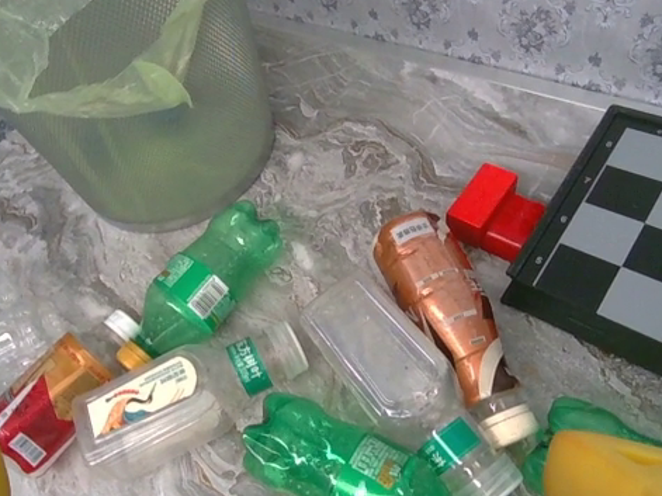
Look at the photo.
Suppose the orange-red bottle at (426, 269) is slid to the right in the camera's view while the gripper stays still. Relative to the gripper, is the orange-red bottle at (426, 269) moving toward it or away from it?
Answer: away from it
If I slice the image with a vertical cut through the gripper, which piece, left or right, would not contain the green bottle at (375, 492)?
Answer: left
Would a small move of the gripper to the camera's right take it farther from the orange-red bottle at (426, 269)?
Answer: no
